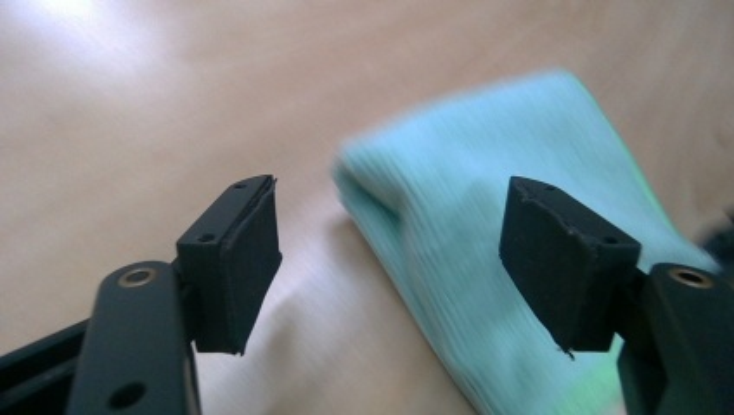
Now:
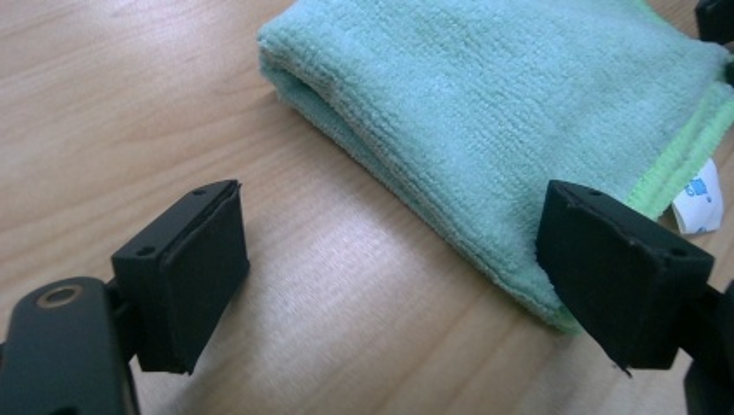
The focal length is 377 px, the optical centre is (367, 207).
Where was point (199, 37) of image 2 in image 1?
[49, 79]
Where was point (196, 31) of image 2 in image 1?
[47, 75]
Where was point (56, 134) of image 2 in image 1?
out of view
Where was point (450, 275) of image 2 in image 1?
hidden
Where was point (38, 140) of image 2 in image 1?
out of view
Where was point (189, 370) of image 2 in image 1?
on the gripper
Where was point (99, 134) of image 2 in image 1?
out of view
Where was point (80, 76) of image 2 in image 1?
out of view
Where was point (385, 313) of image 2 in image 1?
hidden
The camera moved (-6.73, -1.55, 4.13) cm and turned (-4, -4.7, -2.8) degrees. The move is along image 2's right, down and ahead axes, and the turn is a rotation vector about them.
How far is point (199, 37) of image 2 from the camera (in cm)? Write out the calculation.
Match in image 1: (49, 79)
Lens distortion: small
Without the rotation = (49, 79) rotated by (4, 4.7, 2.8) degrees = (98, 44)
Shift in x = 98 − 199 = -101 px
Pixels from centre = 98 − 367 = -269 px
Depth = (focal length × move right − pixels from centre × move ahead) / shift = (377 × (-6.73) − (-269) × 4.13) / (-101) = (-2537.21 − (-1110.97)) / (-101) = -1426.24 / (-101) = 14.1 cm
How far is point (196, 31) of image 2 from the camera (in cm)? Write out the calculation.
Match in image 1: (47, 75)
Lens distortion: small
Without the rotation = (47, 75) rotated by (4, 4.7, 2.8) degrees = (96, 40)
Shift in x = 96 − 196 = -100 px
Pixels from centre = 96 − 367 = -271 px
Depth = (focal length × move right − pixels from centre × move ahead) / shift = (377 × (-6.73) − (-271) × 4.13) / (-100) = (-2537.21 − (-1119.23)) / (-100) = -1417.98 / (-100) = 14.2 cm
